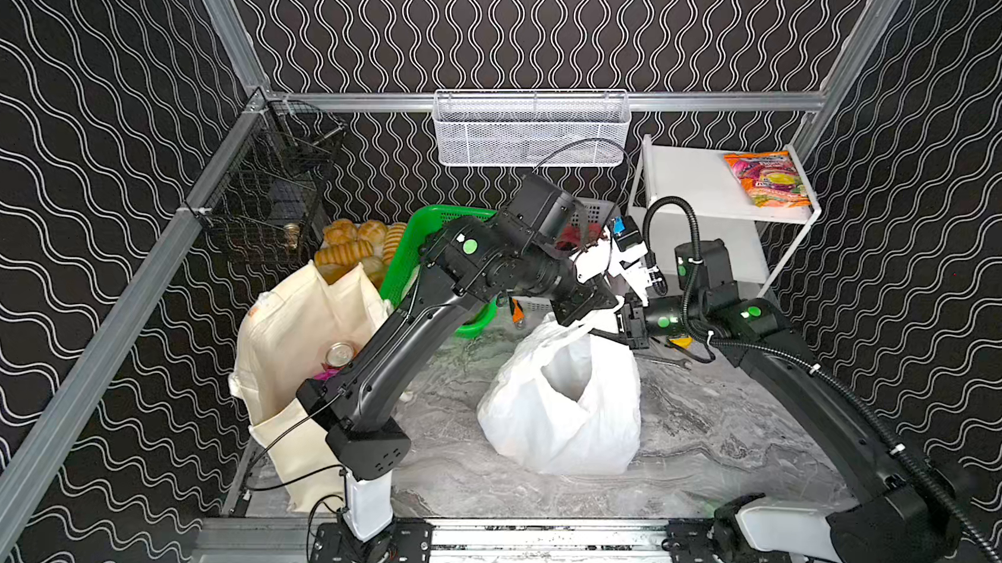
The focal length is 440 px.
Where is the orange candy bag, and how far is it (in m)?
(771, 179), 0.812 m
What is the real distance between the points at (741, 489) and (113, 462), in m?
0.997
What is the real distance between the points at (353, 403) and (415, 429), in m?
0.488
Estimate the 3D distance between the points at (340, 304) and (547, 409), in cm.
40.9
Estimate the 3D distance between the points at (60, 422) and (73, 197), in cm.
86.2
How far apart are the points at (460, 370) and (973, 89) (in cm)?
97.9
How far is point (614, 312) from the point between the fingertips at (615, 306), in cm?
2.1
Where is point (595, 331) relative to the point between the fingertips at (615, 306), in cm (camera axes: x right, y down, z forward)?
-2.0, 4.2, 5.4
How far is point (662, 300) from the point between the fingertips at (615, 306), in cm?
7.3
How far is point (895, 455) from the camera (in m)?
0.421
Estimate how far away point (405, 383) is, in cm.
46.5
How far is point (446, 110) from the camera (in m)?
0.937
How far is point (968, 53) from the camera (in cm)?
65.3
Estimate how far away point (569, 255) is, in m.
0.583
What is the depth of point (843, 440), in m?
0.448
